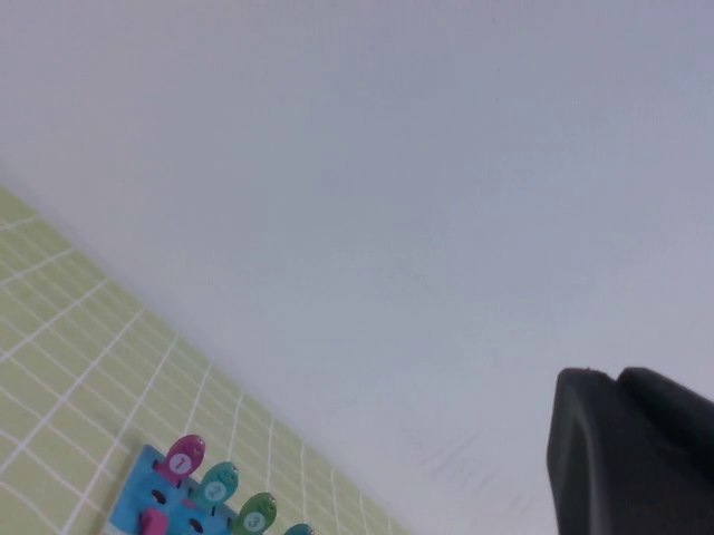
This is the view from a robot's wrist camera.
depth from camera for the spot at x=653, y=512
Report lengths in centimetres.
It's 6.8 cm away.
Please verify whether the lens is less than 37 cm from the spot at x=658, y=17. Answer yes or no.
no
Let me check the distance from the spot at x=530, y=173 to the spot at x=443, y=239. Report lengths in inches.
roughly 4.3 in
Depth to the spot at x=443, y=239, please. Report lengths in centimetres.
About 70.8 cm.
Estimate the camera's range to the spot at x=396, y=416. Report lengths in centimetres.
The depth is 78.0 cm.
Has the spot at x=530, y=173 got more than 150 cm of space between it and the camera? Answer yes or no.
no
